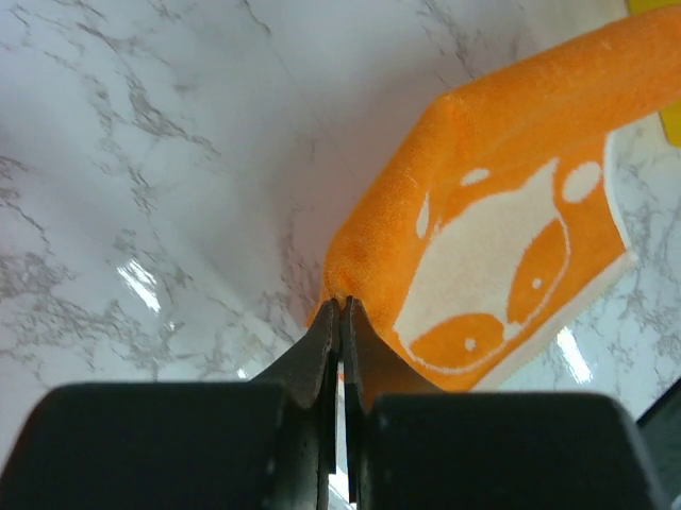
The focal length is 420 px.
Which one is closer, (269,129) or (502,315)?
(269,129)

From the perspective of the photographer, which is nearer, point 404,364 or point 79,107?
point 404,364

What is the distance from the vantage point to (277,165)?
0.747 feet

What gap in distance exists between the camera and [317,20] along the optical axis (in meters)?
0.220

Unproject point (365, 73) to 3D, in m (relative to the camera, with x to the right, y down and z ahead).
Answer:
(0.011, -0.103, 0.234)

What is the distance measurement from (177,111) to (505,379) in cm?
28.7

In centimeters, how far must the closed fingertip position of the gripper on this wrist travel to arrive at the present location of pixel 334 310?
2.2

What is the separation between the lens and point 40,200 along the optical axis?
0.636ft

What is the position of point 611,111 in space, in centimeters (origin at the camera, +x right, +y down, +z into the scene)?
(12.4, -6.8, 19.3)

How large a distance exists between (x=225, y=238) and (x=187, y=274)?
0.028m

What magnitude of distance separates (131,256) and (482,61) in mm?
234

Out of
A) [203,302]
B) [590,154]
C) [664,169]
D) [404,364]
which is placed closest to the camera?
[404,364]

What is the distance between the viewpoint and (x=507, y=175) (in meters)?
0.264

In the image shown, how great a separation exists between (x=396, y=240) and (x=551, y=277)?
19.8cm

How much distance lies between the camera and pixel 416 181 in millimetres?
164

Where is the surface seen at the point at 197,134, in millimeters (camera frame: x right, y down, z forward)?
(-76, -62, 211)

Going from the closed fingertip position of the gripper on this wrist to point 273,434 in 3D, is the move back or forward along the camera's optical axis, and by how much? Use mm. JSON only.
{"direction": "back", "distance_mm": 115}

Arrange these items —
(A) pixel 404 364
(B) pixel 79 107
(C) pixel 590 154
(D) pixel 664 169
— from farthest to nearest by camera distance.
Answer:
(D) pixel 664 169 → (C) pixel 590 154 → (B) pixel 79 107 → (A) pixel 404 364

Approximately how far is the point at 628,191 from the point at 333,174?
9.52 inches

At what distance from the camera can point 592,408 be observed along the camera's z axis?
1.28 inches

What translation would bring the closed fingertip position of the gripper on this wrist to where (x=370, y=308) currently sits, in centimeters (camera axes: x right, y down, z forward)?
(1.1, 0.0, 0.4)

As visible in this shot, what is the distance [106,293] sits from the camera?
21.1 cm

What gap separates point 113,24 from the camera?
0.190 meters

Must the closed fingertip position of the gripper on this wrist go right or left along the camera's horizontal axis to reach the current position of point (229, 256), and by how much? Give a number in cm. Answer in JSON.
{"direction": "left", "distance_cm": 6.3}

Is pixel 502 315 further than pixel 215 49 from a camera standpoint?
Yes

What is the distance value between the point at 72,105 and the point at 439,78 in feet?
0.643

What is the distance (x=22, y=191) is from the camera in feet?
0.626
